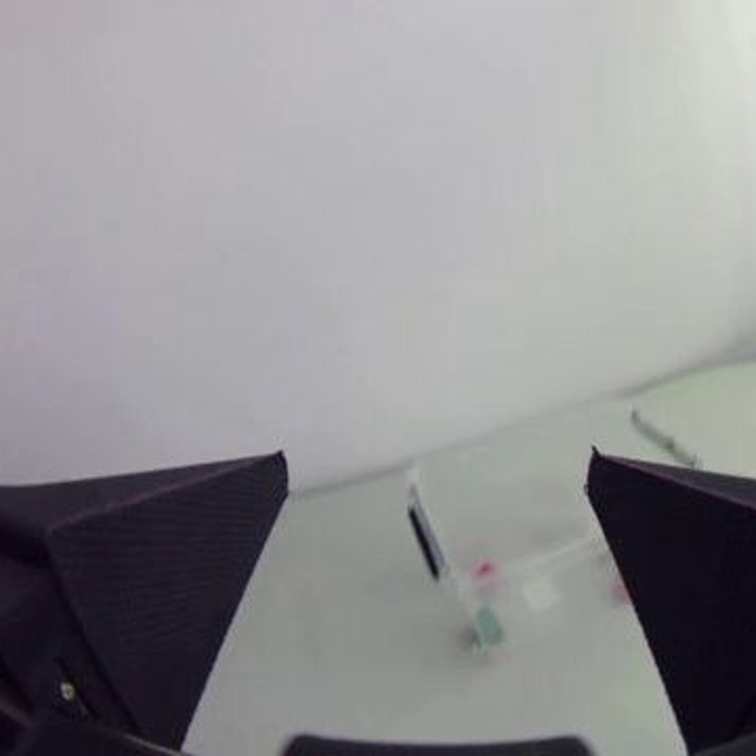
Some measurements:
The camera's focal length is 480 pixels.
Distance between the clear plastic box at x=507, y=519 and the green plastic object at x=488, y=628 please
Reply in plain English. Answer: From the clear plastic box at x=507, y=519 to the green plastic object at x=488, y=628 it is 19.9cm.
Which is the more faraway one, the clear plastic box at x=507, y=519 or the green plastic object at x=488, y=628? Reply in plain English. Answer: Of the clear plastic box at x=507, y=519 and the green plastic object at x=488, y=628, the one with the larger depth is the clear plastic box.
